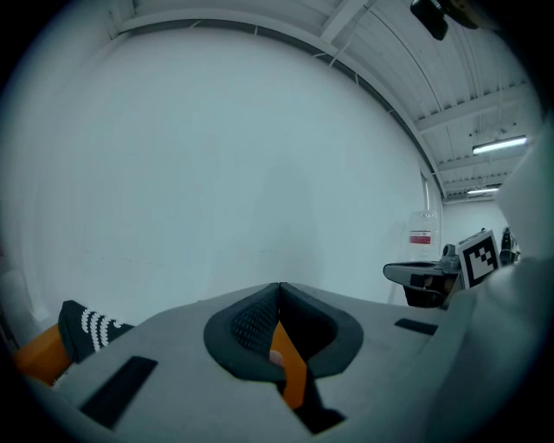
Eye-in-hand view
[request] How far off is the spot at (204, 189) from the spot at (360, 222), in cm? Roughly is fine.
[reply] It's about 81 centimetres.
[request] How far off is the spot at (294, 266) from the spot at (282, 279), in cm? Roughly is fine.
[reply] It's about 8 centimetres.
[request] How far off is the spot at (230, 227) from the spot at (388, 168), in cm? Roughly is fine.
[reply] It's about 133 centimetres.
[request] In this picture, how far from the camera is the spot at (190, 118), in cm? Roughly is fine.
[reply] I'd say 40 centimetres.
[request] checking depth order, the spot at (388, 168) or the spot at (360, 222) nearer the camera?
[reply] Going with the spot at (360, 222).
